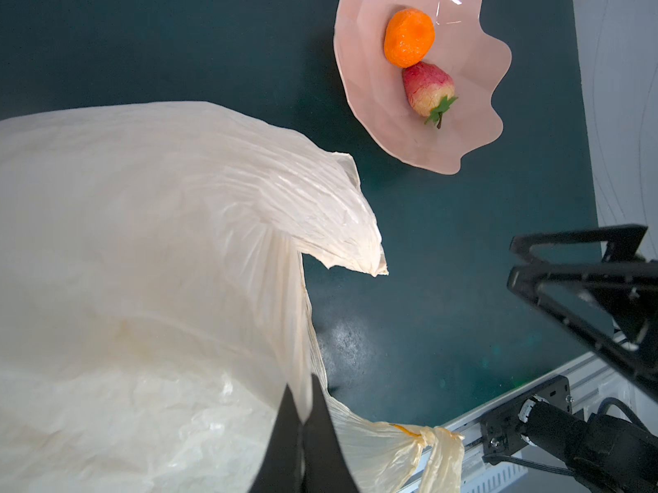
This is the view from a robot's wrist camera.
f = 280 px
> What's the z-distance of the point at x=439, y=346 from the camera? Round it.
41 cm.
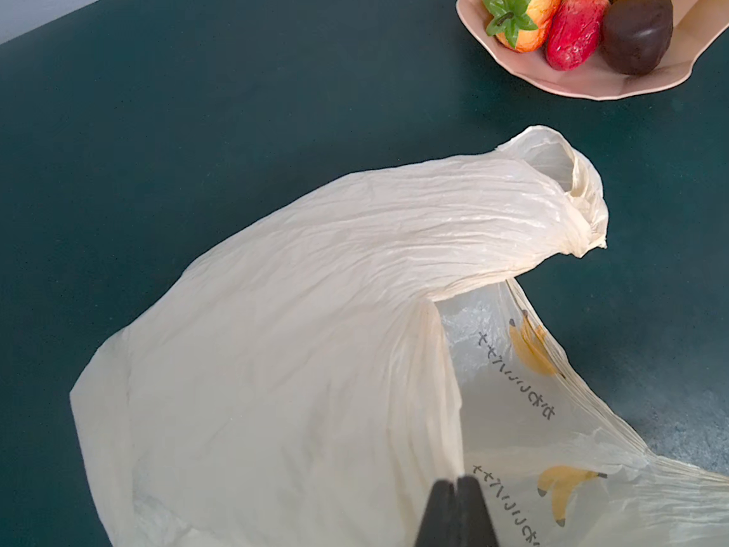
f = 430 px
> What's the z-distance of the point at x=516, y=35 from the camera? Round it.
33 cm.
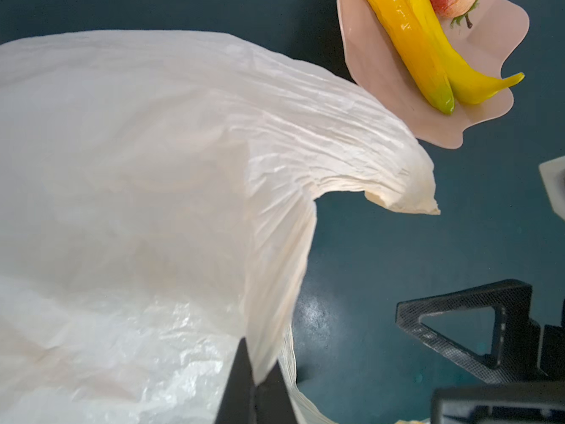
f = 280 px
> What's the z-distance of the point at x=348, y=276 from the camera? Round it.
35 cm.
